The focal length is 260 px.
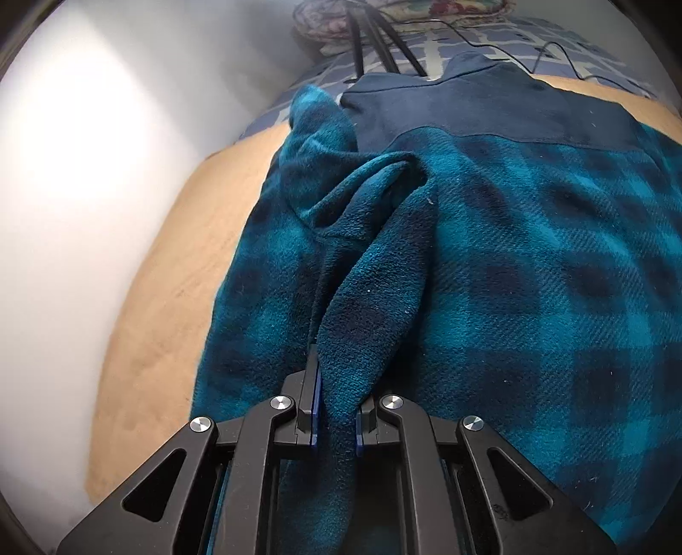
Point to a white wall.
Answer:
[85,170]

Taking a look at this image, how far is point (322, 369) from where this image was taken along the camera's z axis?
0.097 metres

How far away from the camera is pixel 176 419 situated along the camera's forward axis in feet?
0.555

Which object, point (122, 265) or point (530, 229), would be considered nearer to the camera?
point (530, 229)

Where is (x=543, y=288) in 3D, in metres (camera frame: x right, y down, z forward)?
(0.101, 0.003, 0.096)

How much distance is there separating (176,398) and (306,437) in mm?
176

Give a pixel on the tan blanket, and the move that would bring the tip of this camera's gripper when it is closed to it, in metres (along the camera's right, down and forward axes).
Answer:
(170, 278), offset (-0.199, -0.041, 0.145)

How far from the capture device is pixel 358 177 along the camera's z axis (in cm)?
13.5

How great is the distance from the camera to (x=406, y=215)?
0.117m

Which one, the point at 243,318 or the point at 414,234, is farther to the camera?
the point at 243,318

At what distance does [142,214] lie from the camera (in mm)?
348

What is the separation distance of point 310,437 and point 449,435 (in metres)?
0.044

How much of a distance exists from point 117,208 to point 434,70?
0.553 metres

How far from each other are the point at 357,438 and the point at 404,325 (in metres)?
0.048

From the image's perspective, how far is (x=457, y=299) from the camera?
10.9 centimetres

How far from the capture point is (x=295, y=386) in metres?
0.091

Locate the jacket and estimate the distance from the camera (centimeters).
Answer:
(532, 255), 10.4 centimeters

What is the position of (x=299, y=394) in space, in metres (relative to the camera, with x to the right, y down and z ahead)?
(-0.012, 0.040, 0.087)

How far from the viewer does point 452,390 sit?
0.094 meters

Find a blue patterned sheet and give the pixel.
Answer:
(489,37)

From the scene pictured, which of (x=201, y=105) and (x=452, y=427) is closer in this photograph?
(x=452, y=427)
